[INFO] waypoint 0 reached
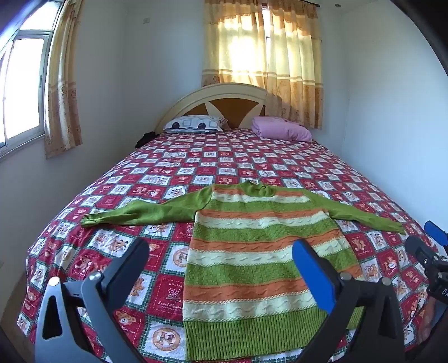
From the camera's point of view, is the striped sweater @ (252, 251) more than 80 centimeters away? No
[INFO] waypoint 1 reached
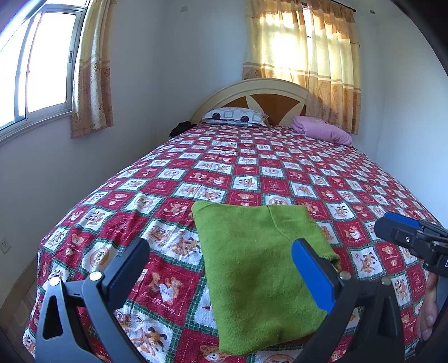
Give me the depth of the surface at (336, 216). About 37.6 centimeters
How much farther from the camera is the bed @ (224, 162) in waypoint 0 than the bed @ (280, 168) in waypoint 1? 26.1 centimeters
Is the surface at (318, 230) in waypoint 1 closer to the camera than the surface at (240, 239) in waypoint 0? Yes
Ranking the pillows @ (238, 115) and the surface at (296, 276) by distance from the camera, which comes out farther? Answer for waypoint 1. The pillows @ (238, 115)
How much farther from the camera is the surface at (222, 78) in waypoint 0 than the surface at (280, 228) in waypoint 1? 136.5 centimeters
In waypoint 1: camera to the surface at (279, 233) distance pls About 27.8 centimeters
